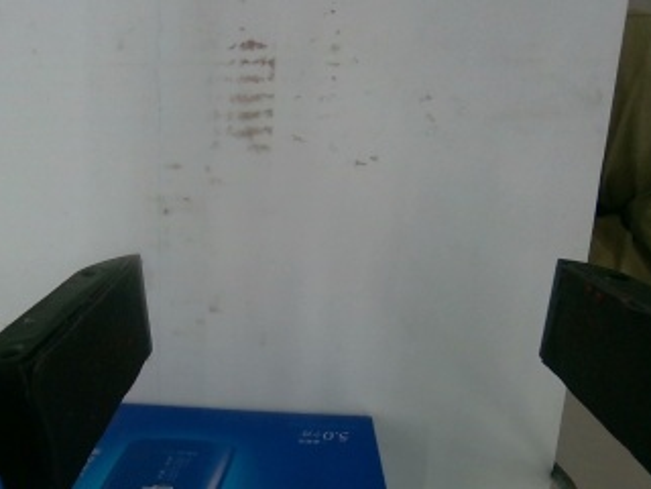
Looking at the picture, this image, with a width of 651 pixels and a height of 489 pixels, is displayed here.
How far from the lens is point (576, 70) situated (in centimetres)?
29.8

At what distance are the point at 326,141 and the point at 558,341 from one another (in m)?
0.228

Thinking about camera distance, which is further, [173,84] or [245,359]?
[245,359]

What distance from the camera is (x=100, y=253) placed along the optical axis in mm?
304

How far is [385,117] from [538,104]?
3.98 inches

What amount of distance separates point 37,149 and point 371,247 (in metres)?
0.241

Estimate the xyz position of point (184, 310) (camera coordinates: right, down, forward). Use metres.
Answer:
(-0.102, 0.047, 0.311)

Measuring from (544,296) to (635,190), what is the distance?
209mm

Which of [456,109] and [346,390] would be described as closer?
[456,109]

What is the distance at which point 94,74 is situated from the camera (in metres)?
0.287

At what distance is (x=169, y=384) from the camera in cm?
31.8

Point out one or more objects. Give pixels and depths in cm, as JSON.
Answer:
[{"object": "bare sheet", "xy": [357, 253], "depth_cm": 31.0}]

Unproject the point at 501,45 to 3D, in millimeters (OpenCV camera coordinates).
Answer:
(114, -130, 294)

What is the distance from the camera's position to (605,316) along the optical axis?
81mm

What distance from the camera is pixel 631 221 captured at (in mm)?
439

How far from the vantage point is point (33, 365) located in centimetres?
5.8

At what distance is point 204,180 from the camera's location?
298 millimetres
